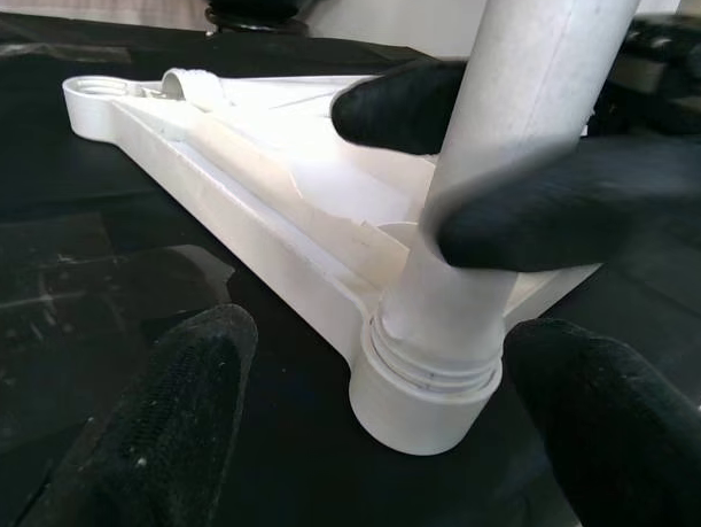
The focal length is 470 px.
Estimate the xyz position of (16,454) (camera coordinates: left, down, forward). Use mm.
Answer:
(102, 58, 139)

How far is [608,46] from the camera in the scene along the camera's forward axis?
9.9 centimetres

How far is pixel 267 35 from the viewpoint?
28.95 inches

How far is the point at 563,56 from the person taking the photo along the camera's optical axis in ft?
0.320

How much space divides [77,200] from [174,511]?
25.0cm

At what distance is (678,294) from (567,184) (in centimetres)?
29.7

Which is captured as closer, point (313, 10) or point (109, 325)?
point (109, 325)

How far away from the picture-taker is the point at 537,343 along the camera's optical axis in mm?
90

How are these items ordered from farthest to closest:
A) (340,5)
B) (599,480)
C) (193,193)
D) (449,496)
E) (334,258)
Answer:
(340,5), (193,193), (334,258), (449,496), (599,480)

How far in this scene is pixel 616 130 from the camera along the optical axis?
0.433ft

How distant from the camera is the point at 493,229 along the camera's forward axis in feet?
0.289

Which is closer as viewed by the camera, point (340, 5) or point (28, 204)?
point (28, 204)

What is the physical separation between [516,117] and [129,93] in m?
0.321

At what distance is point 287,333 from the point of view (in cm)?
20.4

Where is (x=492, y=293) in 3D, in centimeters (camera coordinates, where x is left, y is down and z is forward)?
(-4.1, 0.9, 13.1)

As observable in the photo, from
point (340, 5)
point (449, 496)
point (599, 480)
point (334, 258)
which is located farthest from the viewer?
point (340, 5)

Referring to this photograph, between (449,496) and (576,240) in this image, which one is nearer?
(576,240)

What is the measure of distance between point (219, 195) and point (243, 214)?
24 mm

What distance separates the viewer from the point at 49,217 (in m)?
0.242

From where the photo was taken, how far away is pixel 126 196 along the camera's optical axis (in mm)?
273

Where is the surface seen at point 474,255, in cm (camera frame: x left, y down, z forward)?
(-2.5, -0.1, 9.3)

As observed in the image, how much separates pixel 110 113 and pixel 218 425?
311mm

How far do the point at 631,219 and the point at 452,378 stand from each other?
7.7 cm
